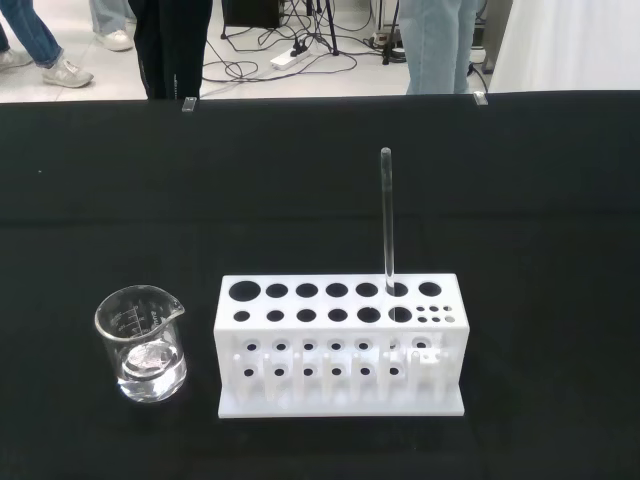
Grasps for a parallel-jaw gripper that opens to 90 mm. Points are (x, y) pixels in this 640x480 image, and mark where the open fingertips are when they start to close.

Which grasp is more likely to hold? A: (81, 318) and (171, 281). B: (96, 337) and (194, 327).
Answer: B

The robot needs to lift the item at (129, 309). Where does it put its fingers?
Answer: [[93, 347], [193, 316]]

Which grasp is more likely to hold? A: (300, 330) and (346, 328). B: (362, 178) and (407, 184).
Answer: B

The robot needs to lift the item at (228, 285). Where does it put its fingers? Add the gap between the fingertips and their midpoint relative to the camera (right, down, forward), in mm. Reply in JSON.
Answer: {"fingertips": [[377, 169], [380, 196]], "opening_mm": 38, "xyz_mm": [45, -47, 490]}

